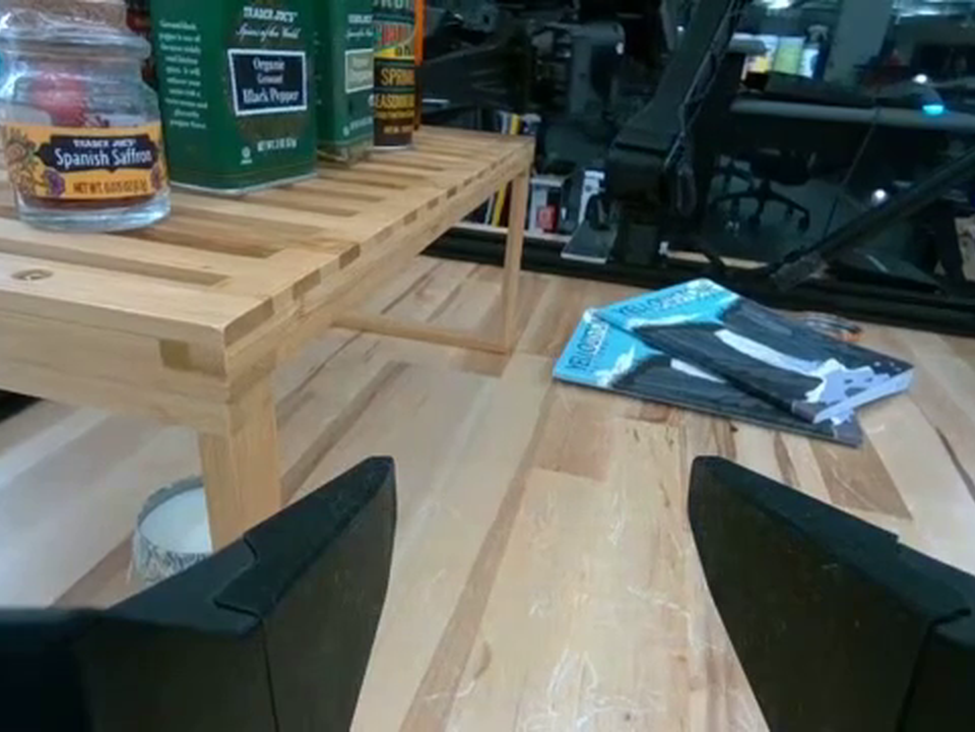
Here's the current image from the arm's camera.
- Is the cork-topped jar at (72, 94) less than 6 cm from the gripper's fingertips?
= nope
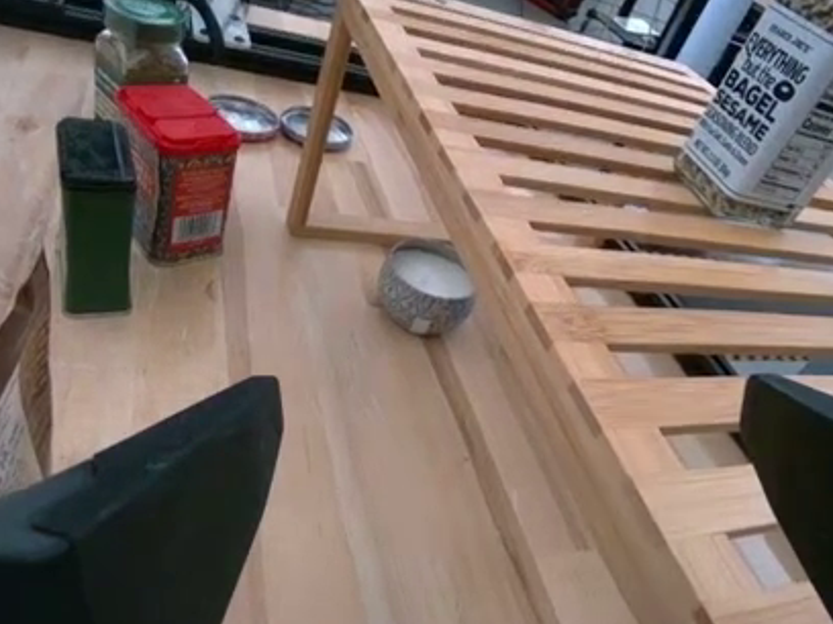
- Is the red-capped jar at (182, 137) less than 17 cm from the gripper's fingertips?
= nope
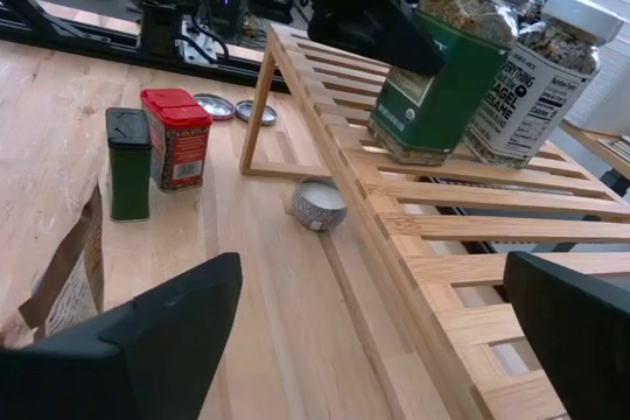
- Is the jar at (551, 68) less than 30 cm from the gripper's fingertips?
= yep
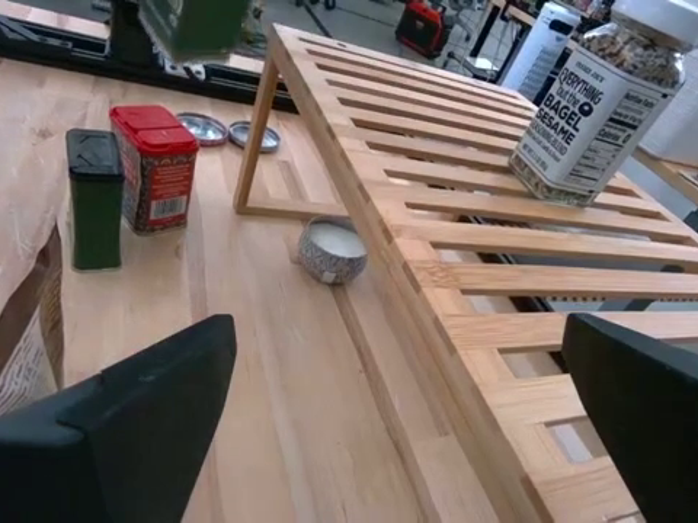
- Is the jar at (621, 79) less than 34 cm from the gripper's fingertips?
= yep
